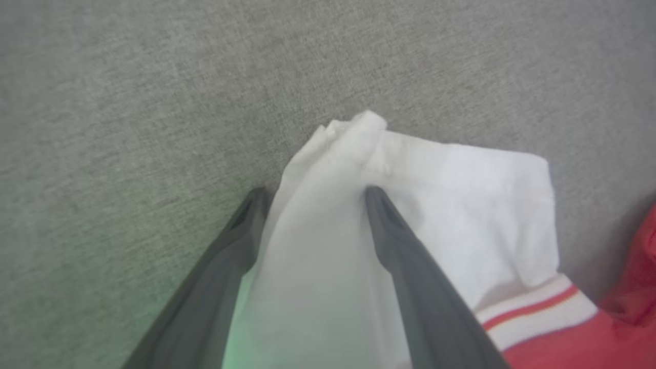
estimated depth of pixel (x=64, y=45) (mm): 81
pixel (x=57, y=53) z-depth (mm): 81
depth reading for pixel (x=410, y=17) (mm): 103
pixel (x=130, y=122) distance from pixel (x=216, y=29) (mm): 45
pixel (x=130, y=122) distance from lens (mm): 86
